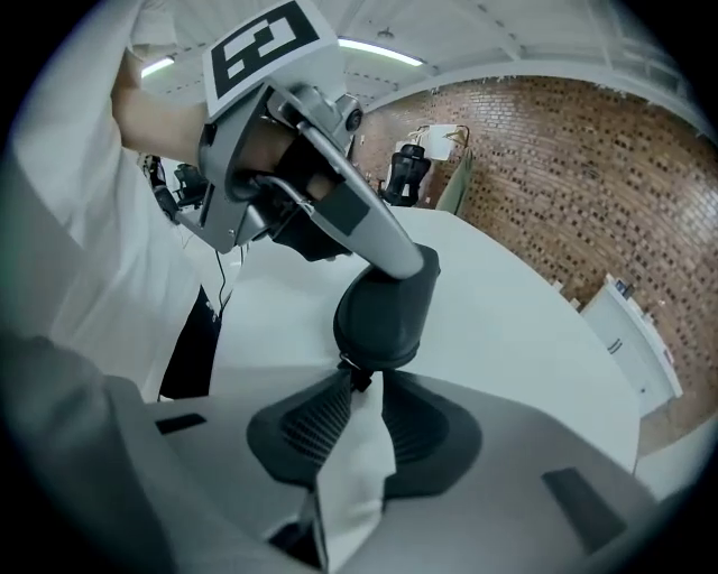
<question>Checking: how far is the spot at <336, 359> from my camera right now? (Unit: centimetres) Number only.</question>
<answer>14.3</answer>
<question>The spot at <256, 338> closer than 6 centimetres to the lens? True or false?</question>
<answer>false</answer>
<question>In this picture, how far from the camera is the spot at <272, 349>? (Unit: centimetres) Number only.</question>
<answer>14.0</answer>
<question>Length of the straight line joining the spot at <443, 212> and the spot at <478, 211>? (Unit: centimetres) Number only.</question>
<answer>192.2</answer>
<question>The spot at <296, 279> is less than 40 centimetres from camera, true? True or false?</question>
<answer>true</answer>
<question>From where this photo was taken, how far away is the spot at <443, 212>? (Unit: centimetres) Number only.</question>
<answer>56.1</answer>
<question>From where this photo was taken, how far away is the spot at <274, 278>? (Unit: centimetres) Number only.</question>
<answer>21.4</answer>
